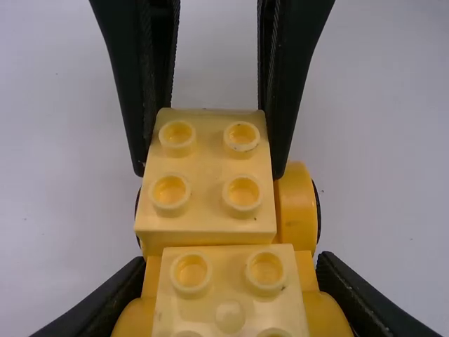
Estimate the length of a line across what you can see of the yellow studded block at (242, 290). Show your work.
Real span ≈ 3.1 cm
Edge pixels: (158, 290), (301, 290)
Apparent span = 301 - 158 = 143 px
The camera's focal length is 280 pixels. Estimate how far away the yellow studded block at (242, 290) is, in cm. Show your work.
Distance = focal length * real span / apparent span = 280 * 3.1 / 143 = 6.1 cm
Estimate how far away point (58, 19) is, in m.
0.23
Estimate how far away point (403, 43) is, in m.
0.20
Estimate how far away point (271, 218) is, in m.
0.06
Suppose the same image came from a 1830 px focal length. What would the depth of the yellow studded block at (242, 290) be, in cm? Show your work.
Distance = focal length * real span / apparent span = 1830 * 3.1 / 143 = 39.7 cm
